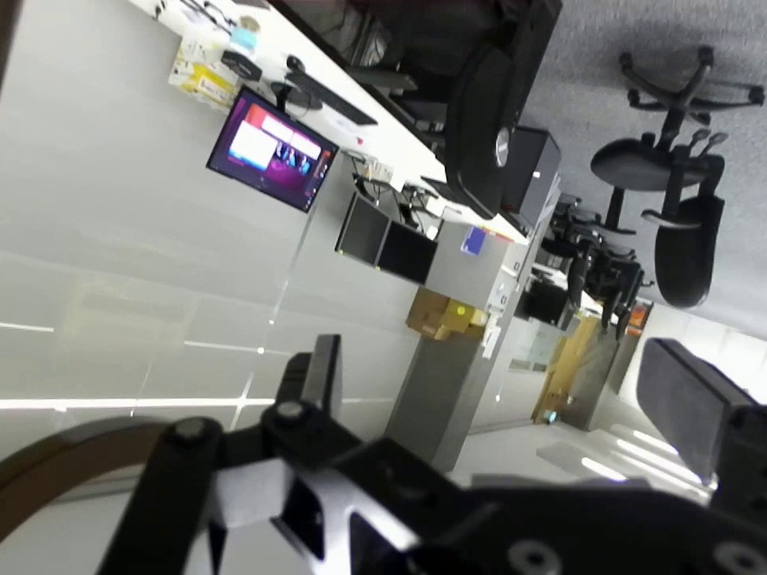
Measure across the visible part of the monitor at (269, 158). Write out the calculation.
Actual size ≈ 35.0 cm
Edge pixels: (257, 188), (289, 116)
Size in the image = √((289 - 257)² + (188 - 116)²) = 79 px
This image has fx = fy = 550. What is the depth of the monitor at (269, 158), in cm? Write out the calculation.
Depth = focal length × actual size / size in the image = 550 × 35.0 / 79 = 243.7 cm
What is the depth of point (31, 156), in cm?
198.8
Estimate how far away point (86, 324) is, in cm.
237.0
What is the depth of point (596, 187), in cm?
462.8
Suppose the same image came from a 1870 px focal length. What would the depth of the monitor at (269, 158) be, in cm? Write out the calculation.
Depth = focal length × actual size / size in the image = 1870 × 35.0 / 79 = 828.5 cm
